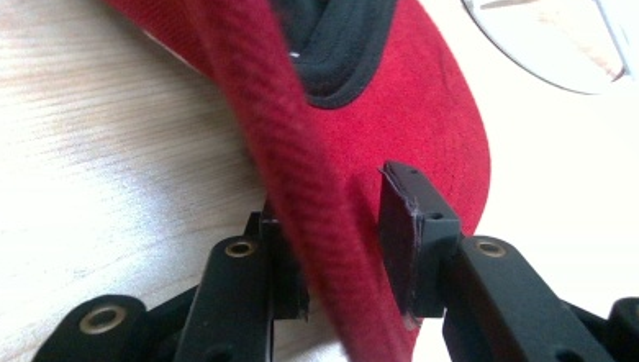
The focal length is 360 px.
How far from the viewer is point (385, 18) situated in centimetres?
18.0

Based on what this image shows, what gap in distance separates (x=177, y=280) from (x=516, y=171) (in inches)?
6.15

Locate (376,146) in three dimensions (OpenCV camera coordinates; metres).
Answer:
(0.023, -0.014, 0.147)

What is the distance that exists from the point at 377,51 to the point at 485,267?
0.429ft

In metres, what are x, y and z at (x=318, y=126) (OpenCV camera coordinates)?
(0.000, -0.021, 0.139)

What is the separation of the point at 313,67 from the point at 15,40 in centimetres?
11.3

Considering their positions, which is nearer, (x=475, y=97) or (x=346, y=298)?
(x=346, y=298)

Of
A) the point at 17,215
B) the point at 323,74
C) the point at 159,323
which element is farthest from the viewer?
the point at 323,74

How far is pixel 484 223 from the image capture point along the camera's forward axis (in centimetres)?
14.8

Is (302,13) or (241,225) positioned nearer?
(241,225)

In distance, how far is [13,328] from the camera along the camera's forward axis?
94 mm

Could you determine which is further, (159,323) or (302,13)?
(302,13)

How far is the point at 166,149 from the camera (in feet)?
0.416

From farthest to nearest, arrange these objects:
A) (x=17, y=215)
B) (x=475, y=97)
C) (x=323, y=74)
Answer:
(x=475, y=97), (x=323, y=74), (x=17, y=215)

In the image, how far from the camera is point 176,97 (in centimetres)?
13.7

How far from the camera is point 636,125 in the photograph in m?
0.218

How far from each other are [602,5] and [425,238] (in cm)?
30.0

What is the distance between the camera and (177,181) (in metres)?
0.123

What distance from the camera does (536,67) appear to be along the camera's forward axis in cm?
21.1

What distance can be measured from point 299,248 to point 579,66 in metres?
0.239

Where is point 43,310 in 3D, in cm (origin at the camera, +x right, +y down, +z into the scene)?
(-7.8, 3.6, 9.7)

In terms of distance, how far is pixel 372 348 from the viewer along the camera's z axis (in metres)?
0.084

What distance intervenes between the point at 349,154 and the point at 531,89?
13.3 cm
